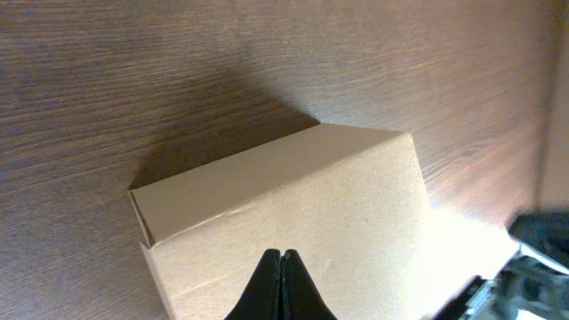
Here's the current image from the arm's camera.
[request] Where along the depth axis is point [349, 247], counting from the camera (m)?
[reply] 0.188 meters.
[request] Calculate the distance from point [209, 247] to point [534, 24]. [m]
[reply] 0.758 meters.
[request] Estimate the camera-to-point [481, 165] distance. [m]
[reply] 0.554 meters.
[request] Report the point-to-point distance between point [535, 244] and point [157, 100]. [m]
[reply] 0.249 meters.
